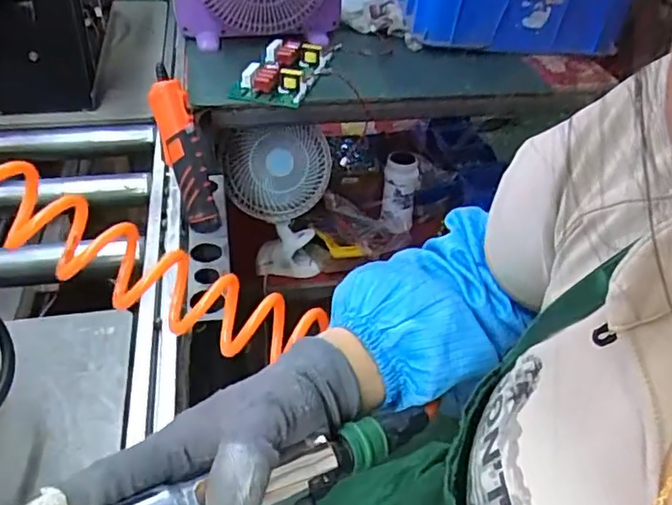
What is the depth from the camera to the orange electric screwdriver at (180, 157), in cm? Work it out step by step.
Edges: (157, 64), (206, 233)
Physical size across the line of sight ≈ 22.8 cm
Size in pixels = √((206 - 157)² + (233 - 64)²) = 176 px
Focal length ≈ 590 px
Depth = focal length × physical size / size in pixels = 590 × 22.8 / 176 = 76.4 cm
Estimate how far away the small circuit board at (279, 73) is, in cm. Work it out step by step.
Edges: (229, 97), (342, 44)
Physical size across the line of sight ≈ 21.2 cm
Size in pixels = √((342 - 229)² + (97 - 44)²) = 125 px
Depth = focal length × physical size / size in pixels = 590 × 21.2 / 125 = 100.1 cm
